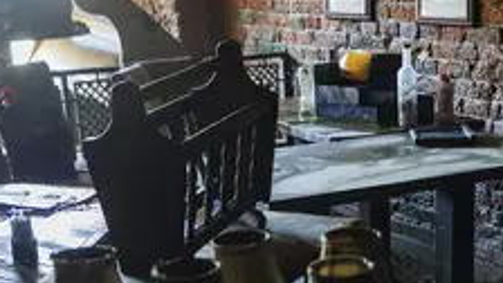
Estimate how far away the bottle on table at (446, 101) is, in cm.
370.9
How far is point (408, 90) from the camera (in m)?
3.730
